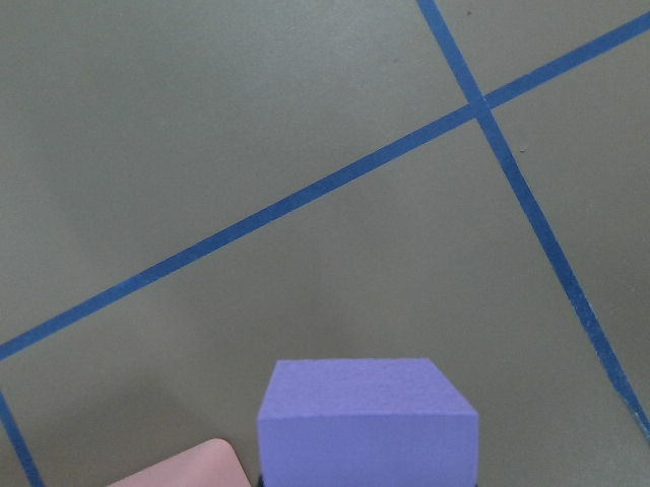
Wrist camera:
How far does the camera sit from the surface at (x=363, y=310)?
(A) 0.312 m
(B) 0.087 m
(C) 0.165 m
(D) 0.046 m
(A) 0.312 m
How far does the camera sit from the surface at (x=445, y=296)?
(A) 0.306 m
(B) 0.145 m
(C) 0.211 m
(A) 0.306 m
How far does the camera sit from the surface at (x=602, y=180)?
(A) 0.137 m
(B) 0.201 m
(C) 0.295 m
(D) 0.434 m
(C) 0.295 m
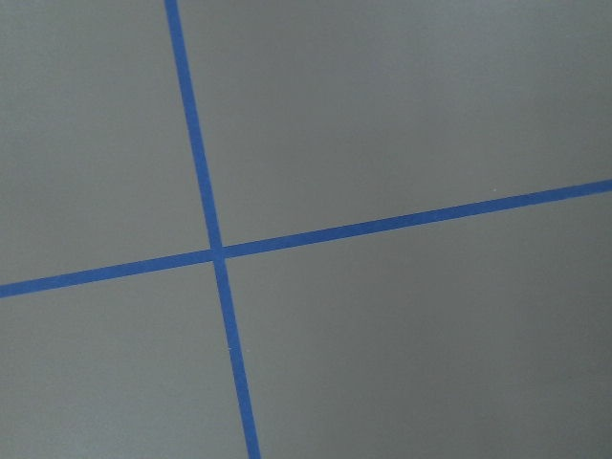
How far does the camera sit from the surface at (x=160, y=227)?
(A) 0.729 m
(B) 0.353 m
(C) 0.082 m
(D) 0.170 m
(B) 0.353 m
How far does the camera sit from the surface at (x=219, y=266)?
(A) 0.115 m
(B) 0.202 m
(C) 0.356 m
(C) 0.356 m
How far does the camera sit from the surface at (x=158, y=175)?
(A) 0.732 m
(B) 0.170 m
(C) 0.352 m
(C) 0.352 m
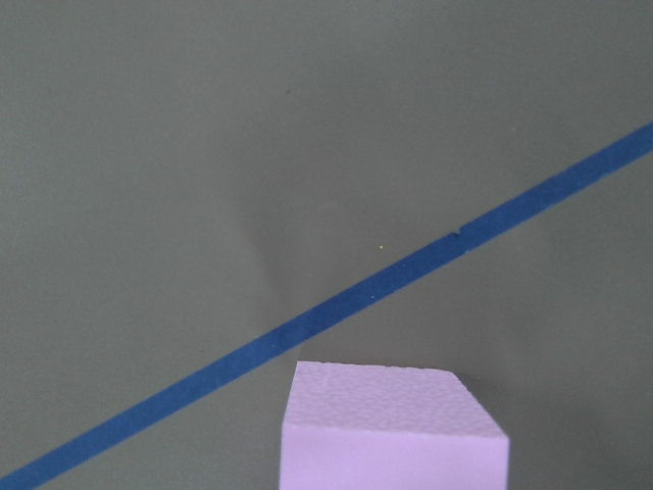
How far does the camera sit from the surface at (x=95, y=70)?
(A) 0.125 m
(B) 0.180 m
(B) 0.180 m
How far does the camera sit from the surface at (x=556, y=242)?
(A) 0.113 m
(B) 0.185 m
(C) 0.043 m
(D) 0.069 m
(B) 0.185 m
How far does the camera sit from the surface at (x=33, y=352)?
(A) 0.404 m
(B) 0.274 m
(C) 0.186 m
(C) 0.186 m
